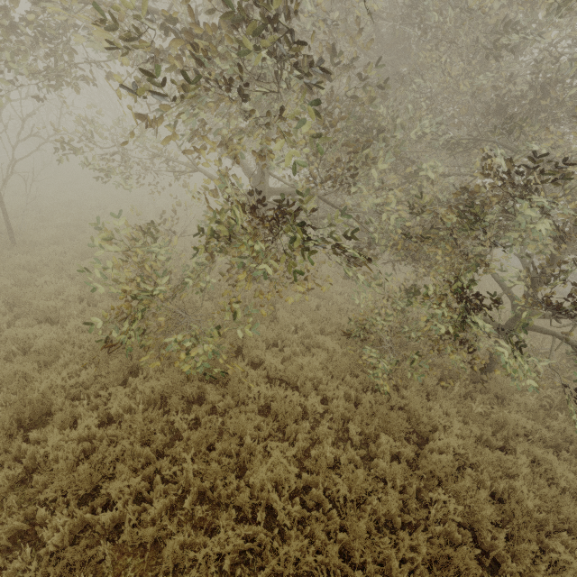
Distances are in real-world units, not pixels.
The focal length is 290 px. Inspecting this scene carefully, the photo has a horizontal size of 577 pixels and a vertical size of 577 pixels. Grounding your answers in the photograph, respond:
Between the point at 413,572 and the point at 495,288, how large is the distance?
11108mm

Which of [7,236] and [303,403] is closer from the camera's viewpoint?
[303,403]

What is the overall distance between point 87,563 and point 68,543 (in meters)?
0.48

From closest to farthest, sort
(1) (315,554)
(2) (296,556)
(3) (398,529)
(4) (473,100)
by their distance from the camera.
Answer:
1. (2) (296,556)
2. (1) (315,554)
3. (3) (398,529)
4. (4) (473,100)

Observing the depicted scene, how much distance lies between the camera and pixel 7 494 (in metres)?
4.38

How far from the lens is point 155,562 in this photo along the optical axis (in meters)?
4.00

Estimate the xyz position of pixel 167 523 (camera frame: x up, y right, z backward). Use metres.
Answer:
(-3.43, -1.77, -4.21)

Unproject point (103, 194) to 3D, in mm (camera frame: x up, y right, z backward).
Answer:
(5327, -10476, -16312)

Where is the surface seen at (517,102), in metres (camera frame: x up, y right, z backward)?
(4.06, 5.00, -6.29)

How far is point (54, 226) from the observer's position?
12.4 metres

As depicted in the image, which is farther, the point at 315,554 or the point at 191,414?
the point at 191,414

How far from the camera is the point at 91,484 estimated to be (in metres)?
4.57

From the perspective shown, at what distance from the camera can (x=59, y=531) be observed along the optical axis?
13.3 feet

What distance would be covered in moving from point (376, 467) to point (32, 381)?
6.96 meters

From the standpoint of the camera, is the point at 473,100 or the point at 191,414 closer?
the point at 191,414

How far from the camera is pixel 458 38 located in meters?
6.18

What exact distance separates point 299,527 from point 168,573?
1921 millimetres

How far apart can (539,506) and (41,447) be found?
8.62m

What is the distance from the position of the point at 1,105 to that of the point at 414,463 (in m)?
11.1

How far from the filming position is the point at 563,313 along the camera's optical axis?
4465 millimetres

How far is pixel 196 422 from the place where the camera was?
19.2 feet

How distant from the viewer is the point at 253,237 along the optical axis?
366cm

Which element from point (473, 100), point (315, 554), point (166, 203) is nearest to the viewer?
point (315, 554)
